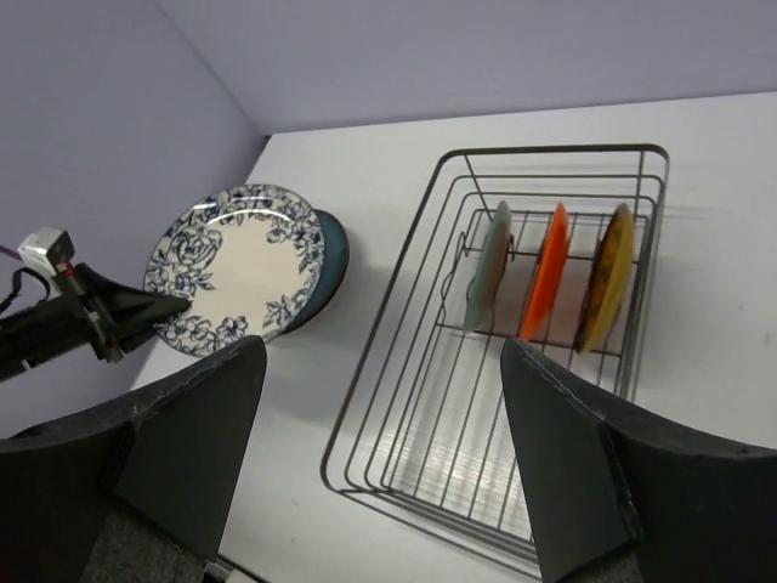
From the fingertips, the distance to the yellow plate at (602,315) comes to 31.4cm.
